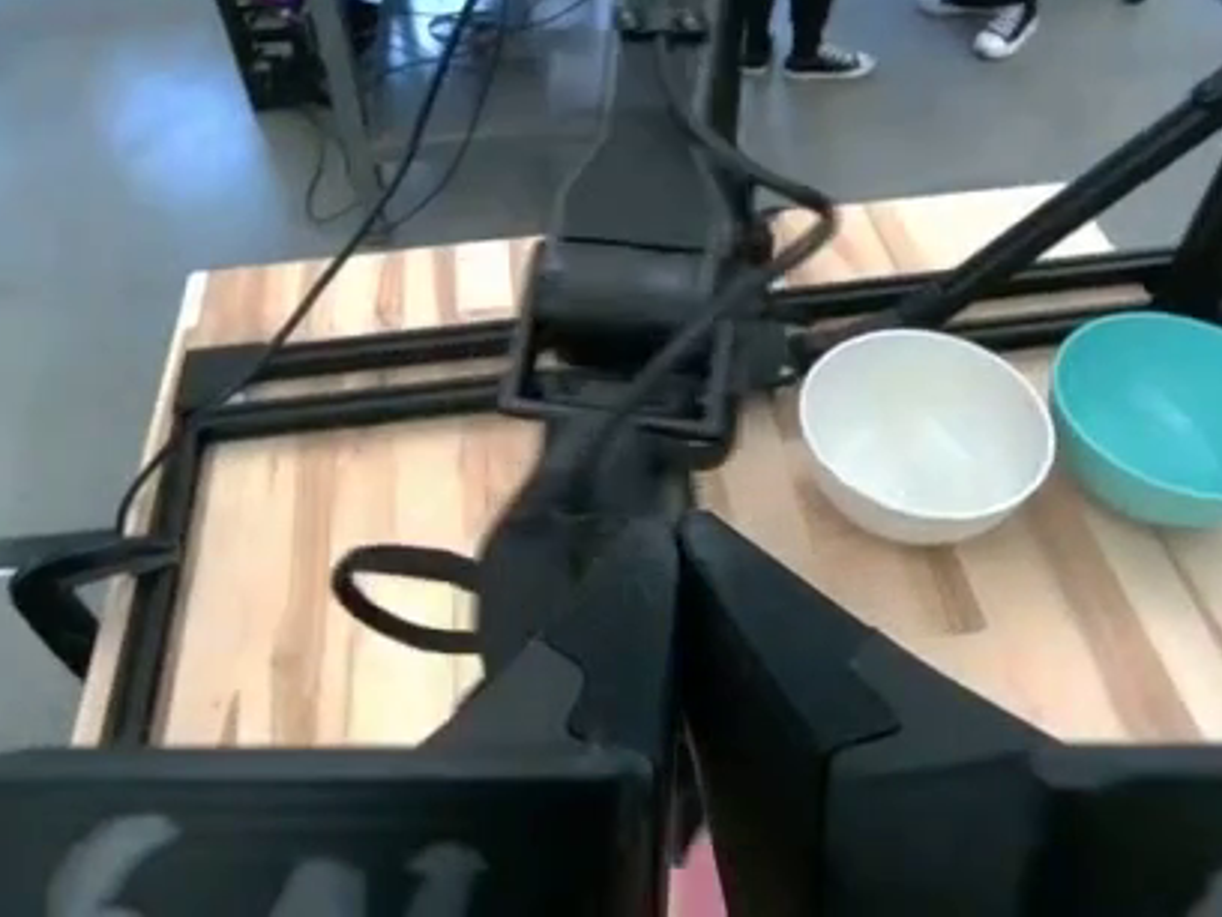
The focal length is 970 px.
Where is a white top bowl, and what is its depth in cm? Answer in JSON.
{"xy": [923, 418], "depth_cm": 64.1}
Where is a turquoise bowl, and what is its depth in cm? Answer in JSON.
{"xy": [1184, 412], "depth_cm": 63.8}
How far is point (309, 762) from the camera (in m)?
0.04
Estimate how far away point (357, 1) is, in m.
2.60
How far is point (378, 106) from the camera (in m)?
2.58
